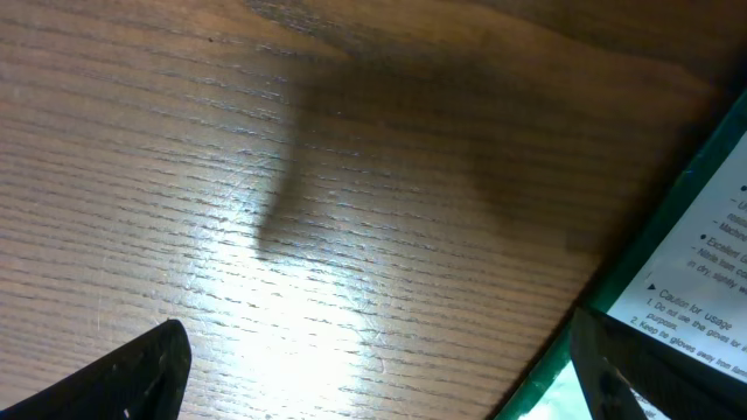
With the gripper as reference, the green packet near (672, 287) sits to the right.
